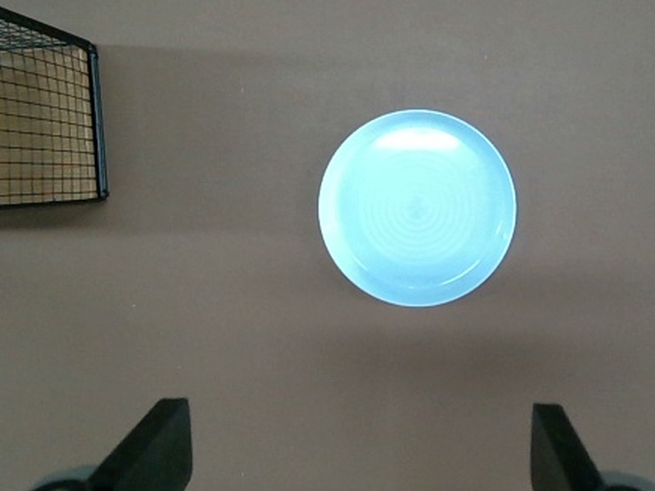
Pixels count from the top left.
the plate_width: 18.4 cm
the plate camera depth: 55.7 cm
